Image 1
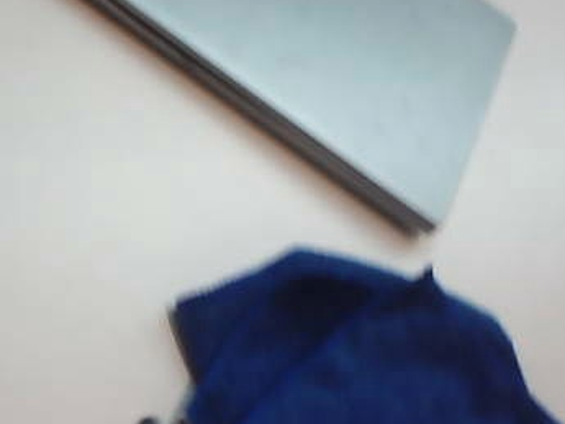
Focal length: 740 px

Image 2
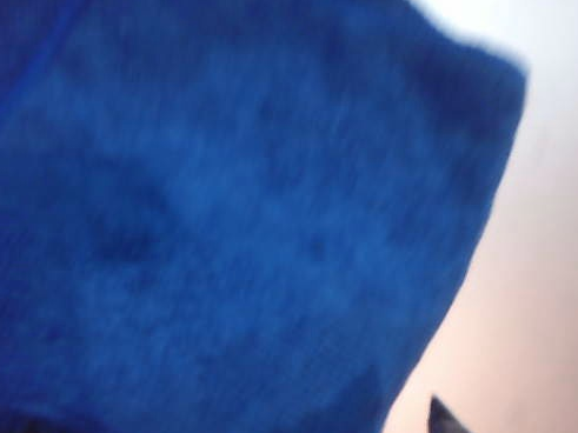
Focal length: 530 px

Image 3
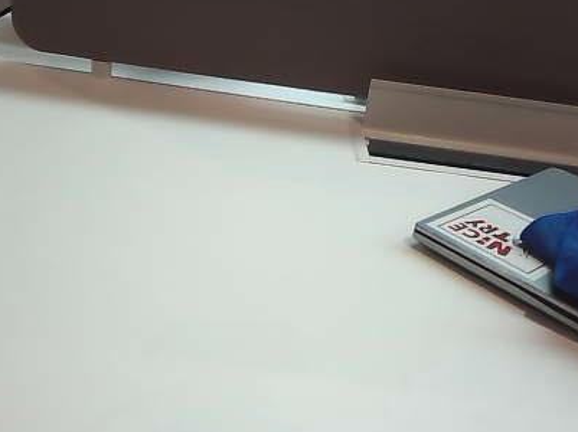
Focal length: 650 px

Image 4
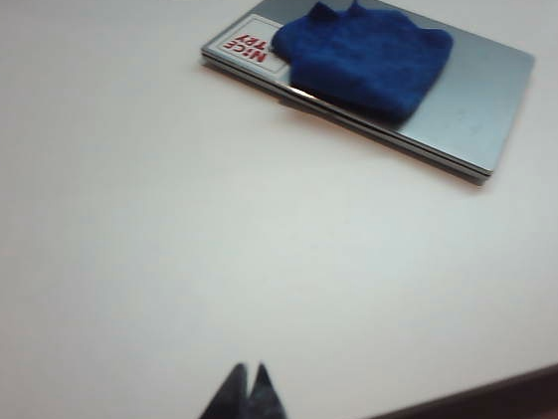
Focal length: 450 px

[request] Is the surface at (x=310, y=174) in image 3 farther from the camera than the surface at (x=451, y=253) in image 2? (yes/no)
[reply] Yes
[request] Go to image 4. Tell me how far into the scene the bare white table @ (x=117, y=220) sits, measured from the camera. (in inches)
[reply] 14.4 inches
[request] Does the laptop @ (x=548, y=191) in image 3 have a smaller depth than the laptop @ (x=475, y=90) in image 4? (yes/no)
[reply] No
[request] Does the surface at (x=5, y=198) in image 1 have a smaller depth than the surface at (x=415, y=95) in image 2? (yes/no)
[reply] No
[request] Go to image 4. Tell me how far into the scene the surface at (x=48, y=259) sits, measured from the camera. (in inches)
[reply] 13.4 inches
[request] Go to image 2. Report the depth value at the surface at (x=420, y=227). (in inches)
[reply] 5.5 inches
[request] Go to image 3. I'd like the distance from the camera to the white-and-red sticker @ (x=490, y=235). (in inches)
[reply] 20.0 inches
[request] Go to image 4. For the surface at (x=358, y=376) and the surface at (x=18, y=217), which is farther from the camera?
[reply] The surface at (x=18, y=217)
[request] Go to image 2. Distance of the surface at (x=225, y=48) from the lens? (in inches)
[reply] 5.6 inches
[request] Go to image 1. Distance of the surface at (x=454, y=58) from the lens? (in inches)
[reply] 19.0 inches
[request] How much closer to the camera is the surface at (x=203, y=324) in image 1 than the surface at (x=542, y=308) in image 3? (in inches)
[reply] 5.6 inches
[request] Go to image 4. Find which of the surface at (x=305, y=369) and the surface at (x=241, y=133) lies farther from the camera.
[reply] The surface at (x=241, y=133)
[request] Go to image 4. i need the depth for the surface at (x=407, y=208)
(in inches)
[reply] 15.4 inches
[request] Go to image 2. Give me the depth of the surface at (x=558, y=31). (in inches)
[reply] 7.2 inches
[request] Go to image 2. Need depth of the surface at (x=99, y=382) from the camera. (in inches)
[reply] 4.4 inches
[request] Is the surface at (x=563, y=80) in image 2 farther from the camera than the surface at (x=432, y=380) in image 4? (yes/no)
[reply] No
